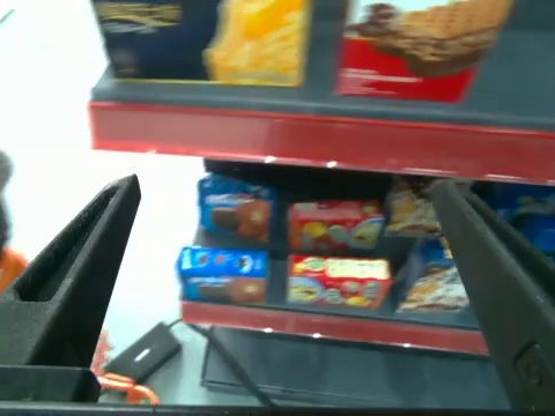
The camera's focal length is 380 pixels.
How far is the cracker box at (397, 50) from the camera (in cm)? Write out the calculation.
Real size ≈ 10.0 cm
Edges: (341, 50), (488, 50)
Size in the image = 488 - 341 = 147 px
Depth = focal length * real size / size in the image = 380 * 10.0 / 147 = 25.9 cm
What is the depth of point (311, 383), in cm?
90.5
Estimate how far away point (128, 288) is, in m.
1.168
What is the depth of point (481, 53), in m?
0.263
